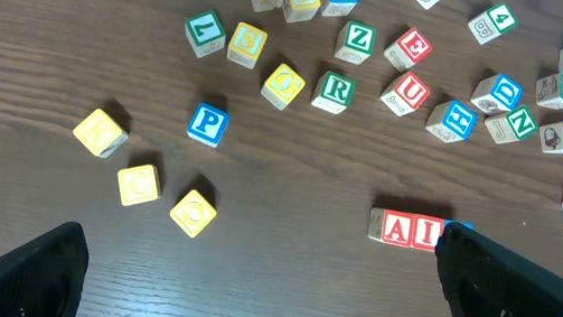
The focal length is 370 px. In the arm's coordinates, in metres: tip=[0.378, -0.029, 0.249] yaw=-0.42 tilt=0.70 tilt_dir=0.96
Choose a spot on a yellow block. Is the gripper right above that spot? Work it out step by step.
Yellow block: at (193, 214)
Where the gripper would land: (215, 212)
Offset right in the image ≈ -0.018 m
Offset up in the image ≈ -0.001 m
Image right, in the arm's axes = (cos(yaw), sin(yaw)) = (cos(-0.42), sin(-0.42)) = (0.913, -0.408)
Image up, in the arm's axes = (-sin(yaw), cos(yaw)) = (0.408, 0.913)
Move = offset right · image right + offset up · image up = -0.018 · (0.913, -0.408) + (-0.001) · (0.408, 0.913) = (-0.017, 0.006) m
Target = tip + move = (0.378, -0.029) + (-0.017, 0.006) = (0.361, -0.023) m
Distance to move = √((-0.017)² + 0.006²) = 0.018 m
Lined up (within 0.02 m)? 0.018 < 0.02, so yes
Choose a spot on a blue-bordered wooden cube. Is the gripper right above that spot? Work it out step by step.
Blue-bordered wooden cube: at (209, 120)
Where the gripper would land: (215, 212)
Offset right in the image ≈ -0.008 m
Offset up in the image ≈ 0.081 m
Image right, in the arm's axes = (cos(yaw), sin(yaw)) = (cos(-0.42), sin(-0.42)) = (0.913, -0.408)
Image up, in the arm's axes = (-sin(yaw), cos(yaw)) = (0.408, 0.913)
Move = offset right · image right + offset up · image up = -0.008 · (0.913, -0.408) + 0.081 · (0.408, 0.913) = (0.026, 0.077) m
Target = tip + move = (0.378, -0.029) + (0.026, 0.077) = (0.404, 0.048) m
Distance to move = √(0.026² + 0.077²) = 0.081 m
Lined up (within 0.02 m)? 0.081 ≥ 0.02, so no
